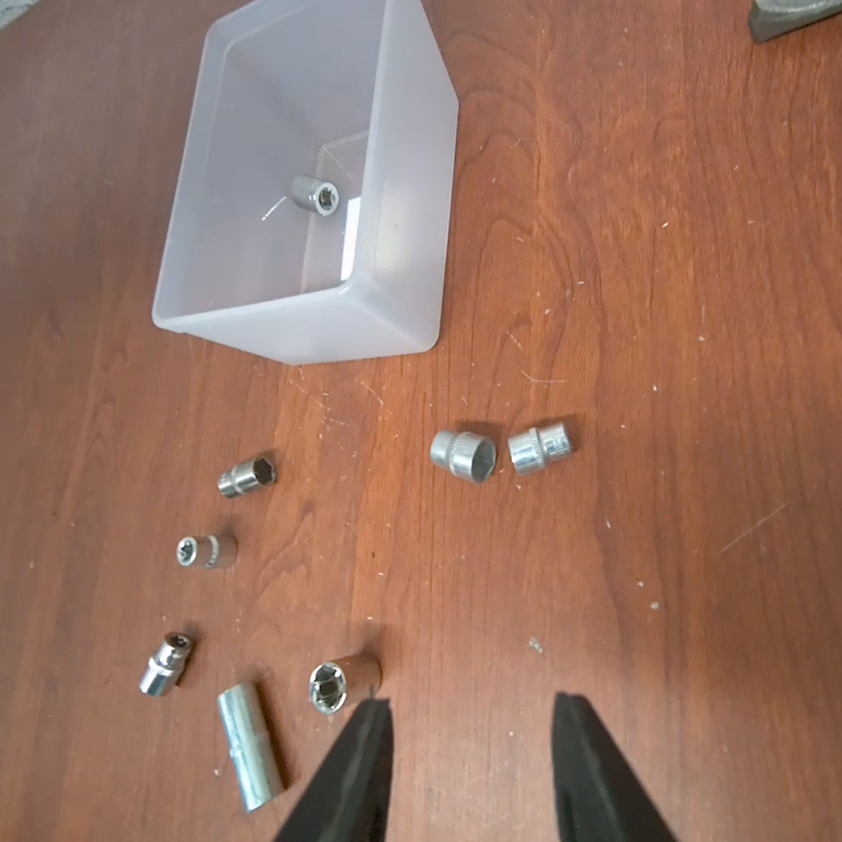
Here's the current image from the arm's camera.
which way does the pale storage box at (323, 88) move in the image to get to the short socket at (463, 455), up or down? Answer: down
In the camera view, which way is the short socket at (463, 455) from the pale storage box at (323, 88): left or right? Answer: right
